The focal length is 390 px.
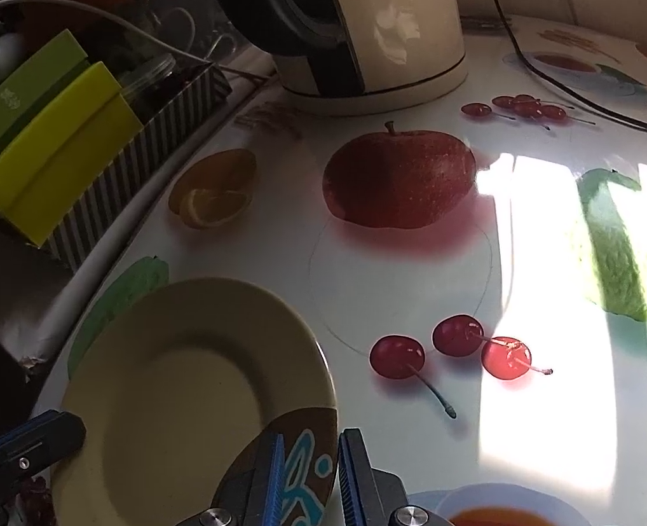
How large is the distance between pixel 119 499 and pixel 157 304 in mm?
94

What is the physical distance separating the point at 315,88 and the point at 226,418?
0.689 ft

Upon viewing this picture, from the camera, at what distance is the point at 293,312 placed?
145 mm

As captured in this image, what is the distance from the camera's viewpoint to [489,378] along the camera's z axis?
128 millimetres

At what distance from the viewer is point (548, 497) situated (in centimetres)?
9.6

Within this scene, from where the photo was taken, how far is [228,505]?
0.07 m

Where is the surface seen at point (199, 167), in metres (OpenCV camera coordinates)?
(-0.088, -0.072, 0.269)

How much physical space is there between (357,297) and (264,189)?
0.10 m

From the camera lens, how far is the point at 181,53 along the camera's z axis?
347 millimetres

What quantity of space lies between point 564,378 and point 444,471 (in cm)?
5.6

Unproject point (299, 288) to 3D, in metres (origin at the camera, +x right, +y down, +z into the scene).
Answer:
(-0.011, 0.011, 0.177)

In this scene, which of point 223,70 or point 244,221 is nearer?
point 244,221

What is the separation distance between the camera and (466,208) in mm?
178

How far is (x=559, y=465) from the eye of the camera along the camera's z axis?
10.2 cm

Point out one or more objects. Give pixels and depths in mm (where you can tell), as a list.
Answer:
- tablecloth [528,303]: 141 mm
- plate [178,409]: 149 mm
- kettle [371,3]

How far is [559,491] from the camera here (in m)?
0.10

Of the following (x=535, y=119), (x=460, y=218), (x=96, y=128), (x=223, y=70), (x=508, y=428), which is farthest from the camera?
(x=223, y=70)

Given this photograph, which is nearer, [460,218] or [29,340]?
[460,218]
